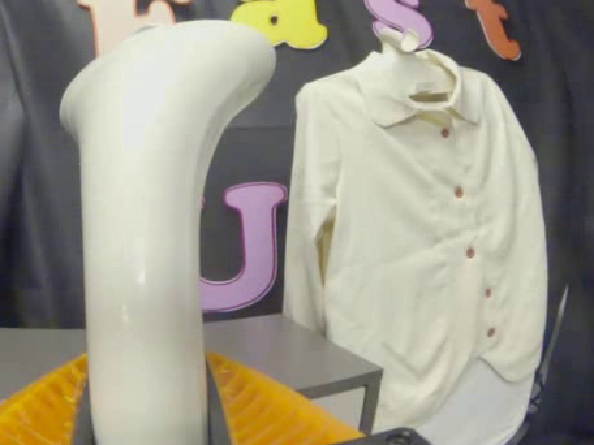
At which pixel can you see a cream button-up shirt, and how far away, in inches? (424, 232), 22.3 inches
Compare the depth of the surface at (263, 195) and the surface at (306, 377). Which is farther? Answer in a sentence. The surface at (263, 195) is the farther one.
